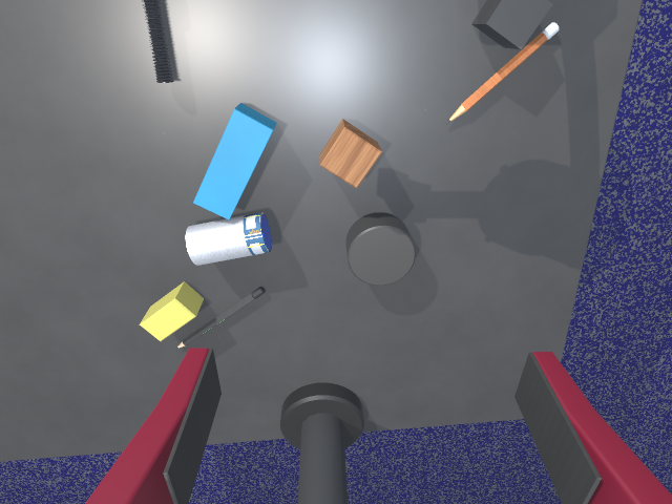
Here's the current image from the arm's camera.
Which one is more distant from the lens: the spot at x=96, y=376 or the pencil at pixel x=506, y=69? spot at x=96, y=376
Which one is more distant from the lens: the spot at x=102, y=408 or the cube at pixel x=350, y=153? spot at x=102, y=408
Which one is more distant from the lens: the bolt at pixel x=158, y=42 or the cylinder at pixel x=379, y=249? cylinder
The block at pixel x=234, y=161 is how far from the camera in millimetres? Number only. 302
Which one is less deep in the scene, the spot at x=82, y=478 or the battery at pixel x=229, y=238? battery at pixel x=229, y=238
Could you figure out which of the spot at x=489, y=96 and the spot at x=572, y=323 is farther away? spot at x=572, y=323
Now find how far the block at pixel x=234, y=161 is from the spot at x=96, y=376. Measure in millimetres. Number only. 287
